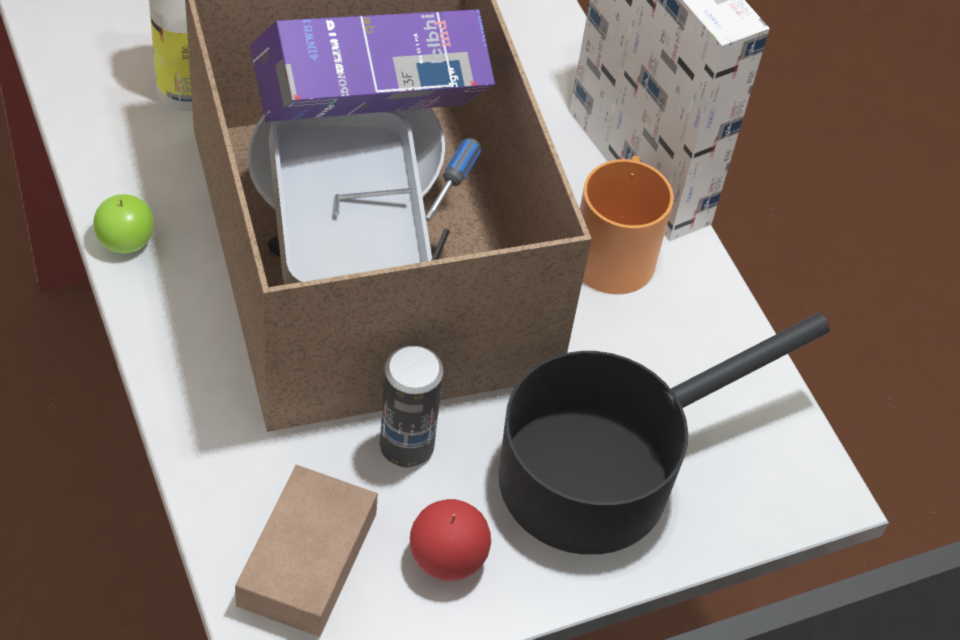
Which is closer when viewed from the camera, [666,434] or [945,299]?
[666,434]

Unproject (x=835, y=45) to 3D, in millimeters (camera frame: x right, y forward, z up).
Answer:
(607, 2988, 469)

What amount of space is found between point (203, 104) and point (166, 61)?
14.7 cm

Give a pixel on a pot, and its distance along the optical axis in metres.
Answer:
(609, 441), 1.709 metres

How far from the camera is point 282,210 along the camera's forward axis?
5.343 ft

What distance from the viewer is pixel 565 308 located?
1657 mm

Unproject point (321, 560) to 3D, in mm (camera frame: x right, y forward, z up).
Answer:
(-142, 1563, -215)

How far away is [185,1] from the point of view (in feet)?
5.756

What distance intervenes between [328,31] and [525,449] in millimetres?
441

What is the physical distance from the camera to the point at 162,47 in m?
1.859

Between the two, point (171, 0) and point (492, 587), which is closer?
point (492, 587)

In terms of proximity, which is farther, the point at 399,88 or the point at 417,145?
the point at 417,145

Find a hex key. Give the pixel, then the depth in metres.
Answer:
(366, 194), 1.674 metres

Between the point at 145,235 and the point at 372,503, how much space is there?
1.284 feet

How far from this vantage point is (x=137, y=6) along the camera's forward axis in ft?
6.624

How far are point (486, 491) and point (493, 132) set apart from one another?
15.63 inches

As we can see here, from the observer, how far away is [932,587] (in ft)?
4.552

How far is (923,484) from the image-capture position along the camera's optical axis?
2465mm

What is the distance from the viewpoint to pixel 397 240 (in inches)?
65.71
